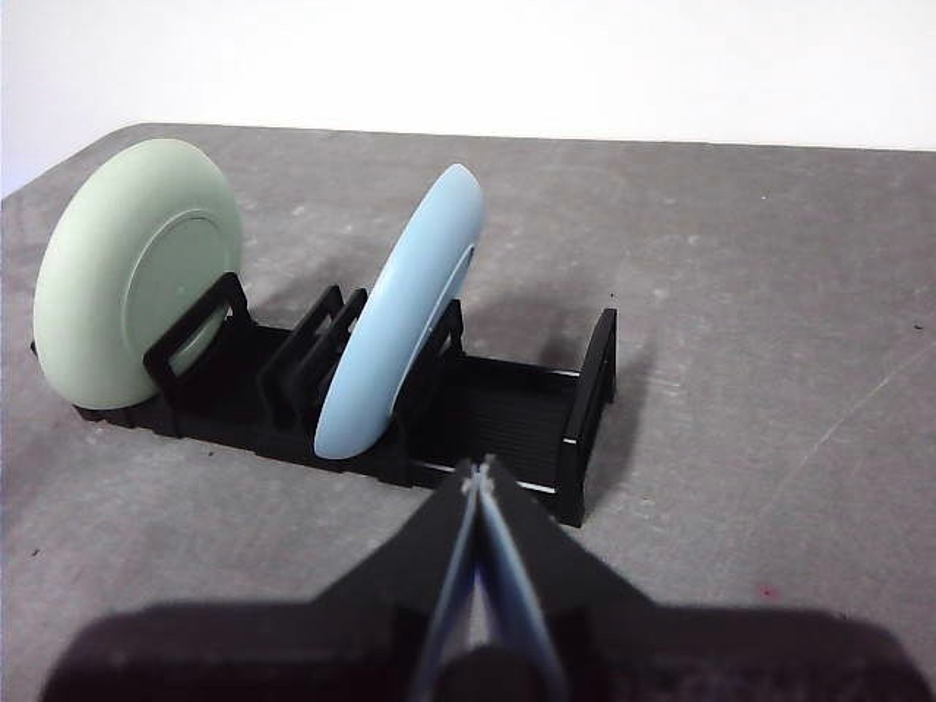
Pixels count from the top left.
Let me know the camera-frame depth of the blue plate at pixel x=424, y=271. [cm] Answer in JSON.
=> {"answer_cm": 32.5}
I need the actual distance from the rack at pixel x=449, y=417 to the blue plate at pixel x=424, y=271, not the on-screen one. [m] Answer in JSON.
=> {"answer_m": 0.173}
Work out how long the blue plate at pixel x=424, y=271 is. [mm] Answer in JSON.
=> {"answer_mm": 177}
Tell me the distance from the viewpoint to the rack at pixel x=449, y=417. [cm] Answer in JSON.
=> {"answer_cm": 47.4}
